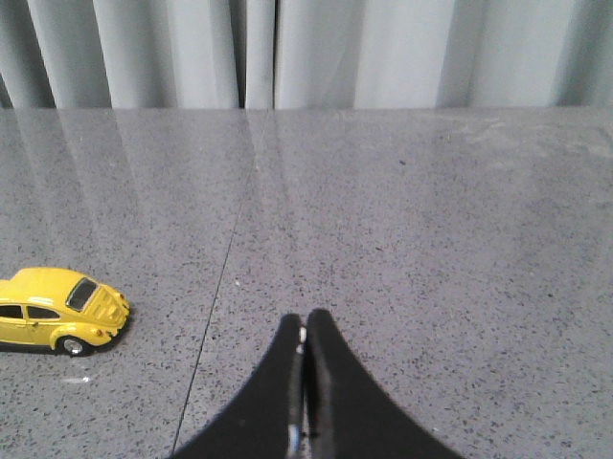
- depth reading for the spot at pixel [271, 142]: 58 cm
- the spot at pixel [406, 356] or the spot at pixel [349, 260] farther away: the spot at pixel [349, 260]
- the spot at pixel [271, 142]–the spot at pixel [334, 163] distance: 10 cm
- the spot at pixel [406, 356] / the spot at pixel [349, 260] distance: 10 cm
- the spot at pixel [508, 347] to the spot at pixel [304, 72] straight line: 48 cm
